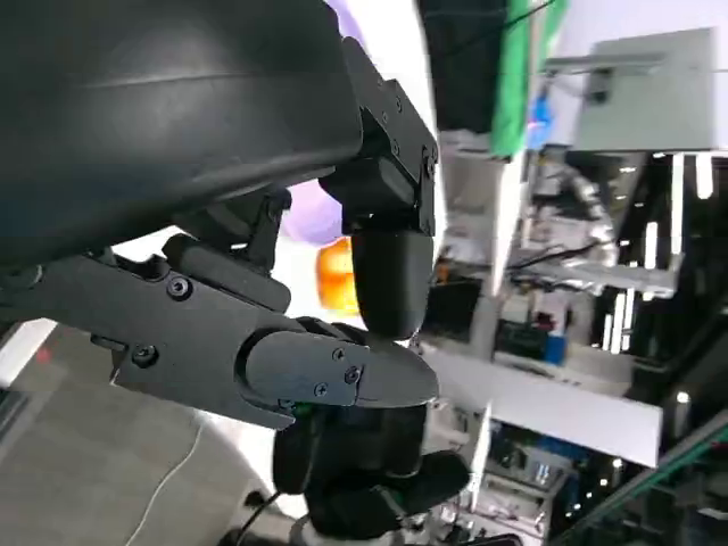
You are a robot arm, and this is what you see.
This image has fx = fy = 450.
The depth of the point at column 565, row 498 is 4.19 m.
The depth of the point at column 181, row 512 is 1.35 m.
Depth-wise, the point at column 706, row 298 exceeds the point at column 551, row 196 by 0.89 m.
